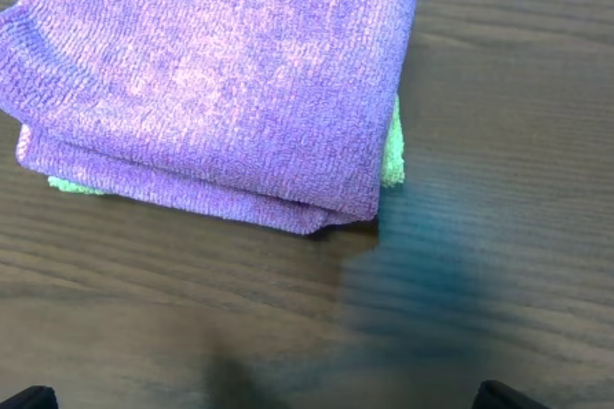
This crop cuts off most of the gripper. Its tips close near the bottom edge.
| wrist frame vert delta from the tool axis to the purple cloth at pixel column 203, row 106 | 0.048 m up. |
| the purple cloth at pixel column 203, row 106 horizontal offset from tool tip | 0.018 m to the left. |
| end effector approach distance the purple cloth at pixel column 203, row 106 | 0.091 m. |
